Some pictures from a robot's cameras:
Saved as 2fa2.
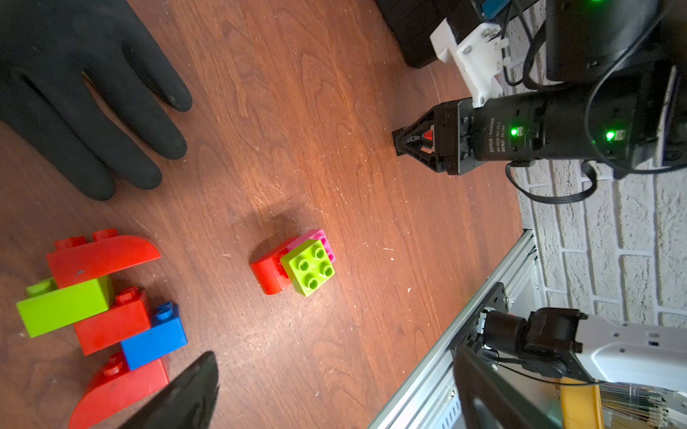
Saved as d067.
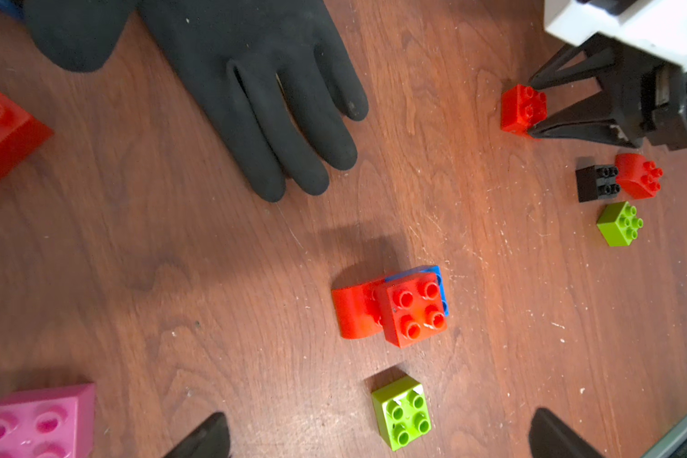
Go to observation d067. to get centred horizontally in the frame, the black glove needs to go right.
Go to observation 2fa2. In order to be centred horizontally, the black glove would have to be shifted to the right.
